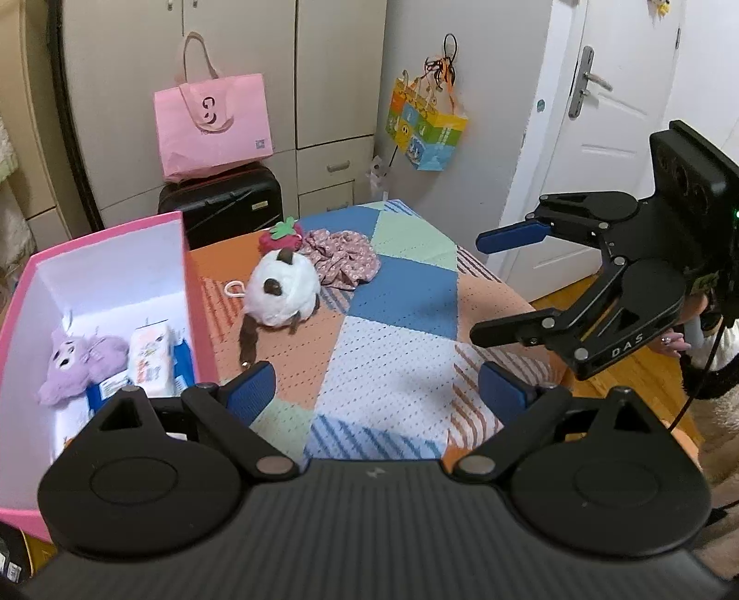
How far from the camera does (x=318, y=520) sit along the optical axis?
4.4 centimetres

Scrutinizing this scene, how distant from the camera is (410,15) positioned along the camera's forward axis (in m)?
0.891

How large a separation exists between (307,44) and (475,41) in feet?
1.674

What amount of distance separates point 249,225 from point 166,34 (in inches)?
24.34

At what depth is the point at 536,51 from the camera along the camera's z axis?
23.82 inches

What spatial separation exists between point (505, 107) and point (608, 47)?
16.54 inches

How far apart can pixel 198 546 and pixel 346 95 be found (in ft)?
4.147

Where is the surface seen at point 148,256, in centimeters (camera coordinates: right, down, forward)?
(-24.6, -3.1, 32.0)

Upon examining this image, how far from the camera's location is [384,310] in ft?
1.263

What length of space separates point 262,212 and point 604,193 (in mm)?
859

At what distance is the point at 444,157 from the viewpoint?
0.946 metres

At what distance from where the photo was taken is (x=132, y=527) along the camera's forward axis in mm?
35

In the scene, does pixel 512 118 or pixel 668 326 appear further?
pixel 512 118

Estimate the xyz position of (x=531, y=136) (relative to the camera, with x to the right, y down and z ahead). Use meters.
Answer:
(0.400, -0.375, 0.746)

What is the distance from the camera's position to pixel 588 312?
0.152m

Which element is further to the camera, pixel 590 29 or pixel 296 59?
pixel 296 59

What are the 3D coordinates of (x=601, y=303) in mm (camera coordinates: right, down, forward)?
(120, 10, 153)

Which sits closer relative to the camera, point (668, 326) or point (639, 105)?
point (668, 326)

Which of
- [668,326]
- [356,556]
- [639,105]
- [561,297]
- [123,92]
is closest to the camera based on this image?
[356,556]

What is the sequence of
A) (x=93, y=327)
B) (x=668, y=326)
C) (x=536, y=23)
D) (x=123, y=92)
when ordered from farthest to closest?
1. (x=123, y=92)
2. (x=536, y=23)
3. (x=93, y=327)
4. (x=668, y=326)

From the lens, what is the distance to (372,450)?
10.36 inches

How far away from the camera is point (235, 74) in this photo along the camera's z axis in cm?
80.8

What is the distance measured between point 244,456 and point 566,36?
95.9cm
